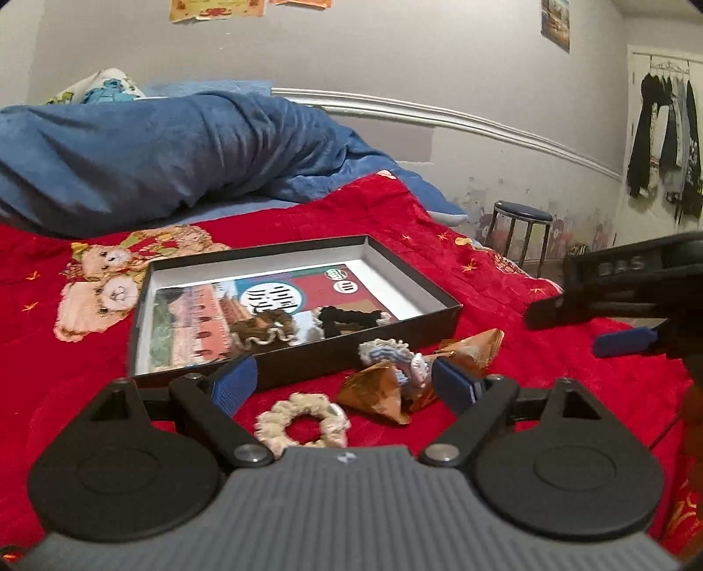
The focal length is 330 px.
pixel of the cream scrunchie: (302,423)
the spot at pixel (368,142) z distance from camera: 1.287 m.
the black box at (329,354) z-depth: 0.273 m.
